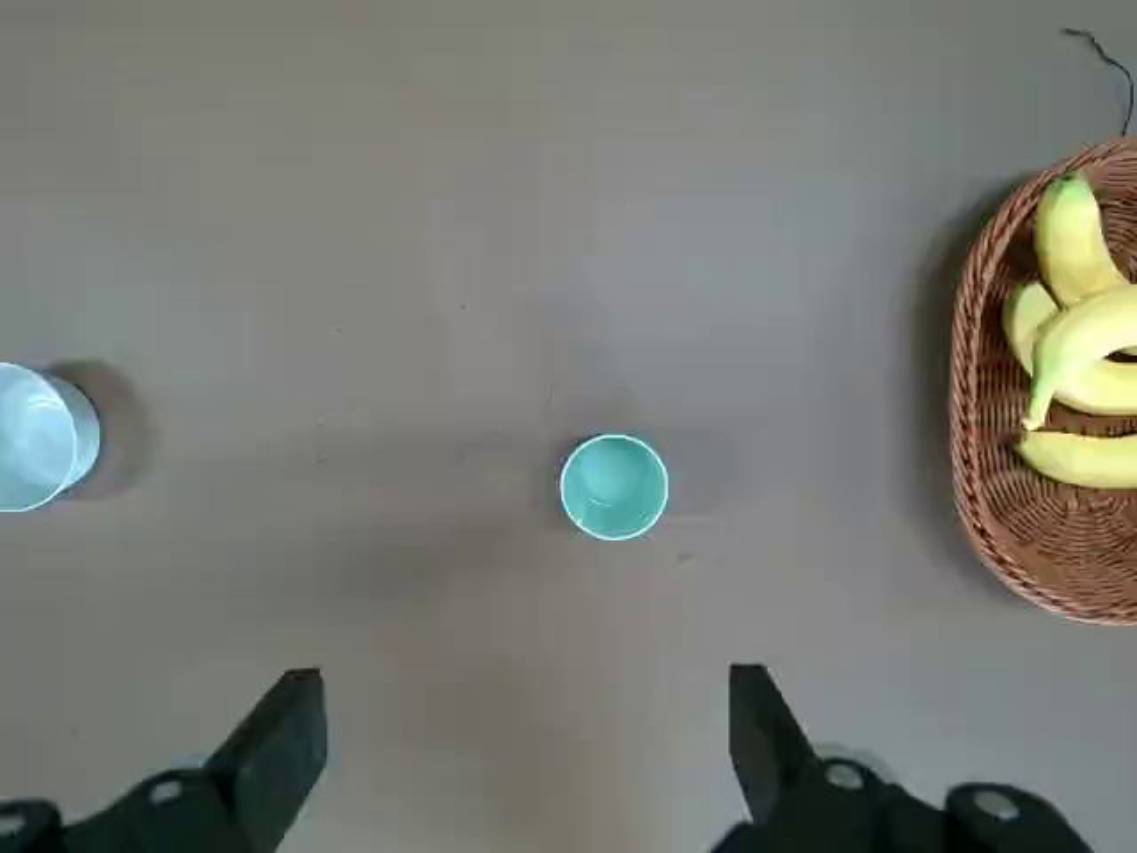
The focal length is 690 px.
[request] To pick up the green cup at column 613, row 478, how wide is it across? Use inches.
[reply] ~3.2 in
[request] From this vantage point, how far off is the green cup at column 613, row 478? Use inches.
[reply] ~22.1 in
